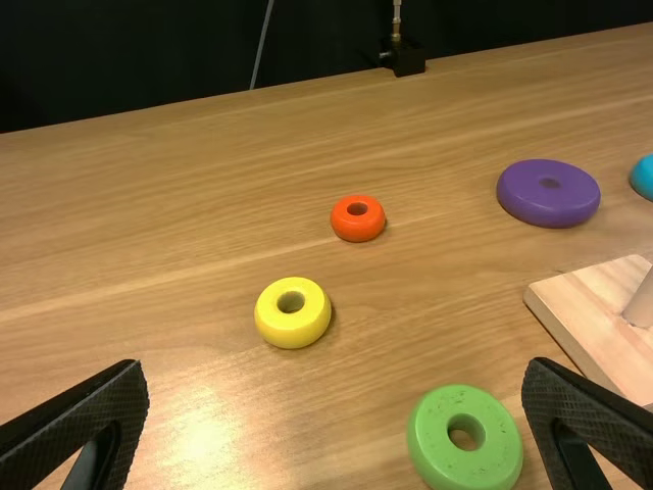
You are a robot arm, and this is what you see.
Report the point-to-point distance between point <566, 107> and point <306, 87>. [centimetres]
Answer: Roughly 33.3 centimetres.
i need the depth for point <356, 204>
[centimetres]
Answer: Somewhere near 32.3 centimetres.
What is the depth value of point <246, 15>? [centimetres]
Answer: Looks like 60.9 centimetres.
